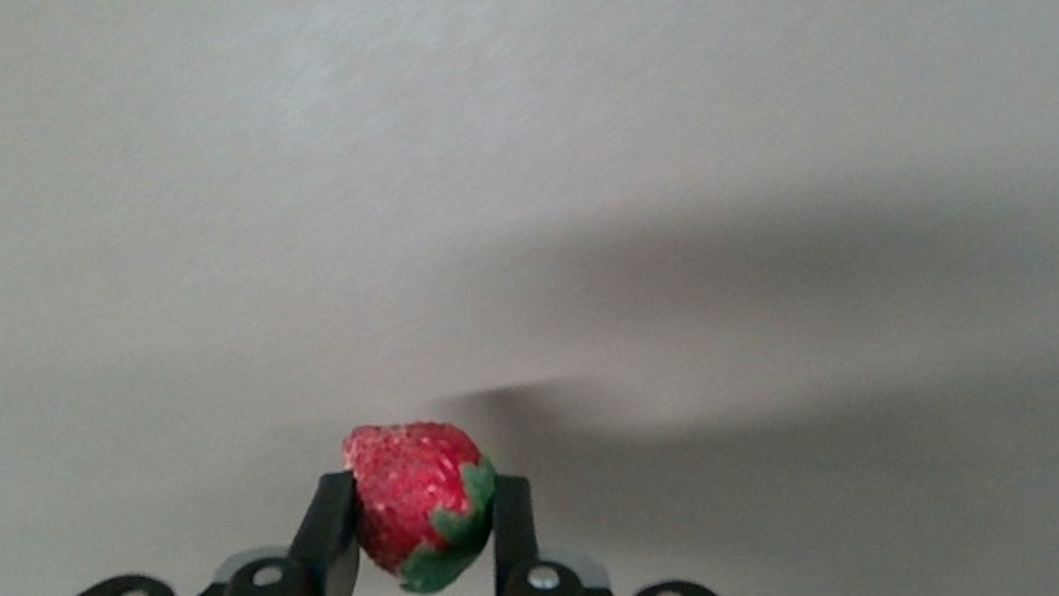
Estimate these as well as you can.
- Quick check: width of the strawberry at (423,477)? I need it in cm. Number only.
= 2.5
